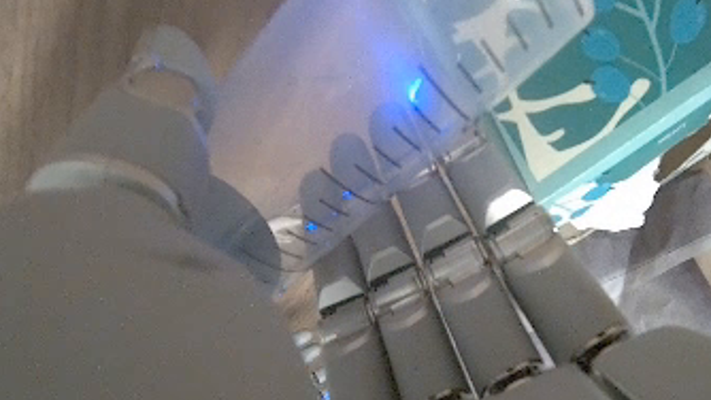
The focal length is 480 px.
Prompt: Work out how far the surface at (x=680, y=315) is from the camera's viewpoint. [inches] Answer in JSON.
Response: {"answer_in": 19.7}

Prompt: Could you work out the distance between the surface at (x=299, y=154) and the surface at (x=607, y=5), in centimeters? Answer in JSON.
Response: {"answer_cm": 12.5}

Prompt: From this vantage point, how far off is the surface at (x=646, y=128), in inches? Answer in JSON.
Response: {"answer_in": 6.1}

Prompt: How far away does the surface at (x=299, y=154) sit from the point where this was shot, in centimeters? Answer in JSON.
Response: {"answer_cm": 11.9}

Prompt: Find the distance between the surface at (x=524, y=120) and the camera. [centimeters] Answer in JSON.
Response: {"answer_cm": 17.1}

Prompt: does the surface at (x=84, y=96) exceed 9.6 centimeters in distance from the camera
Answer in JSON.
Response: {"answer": true}

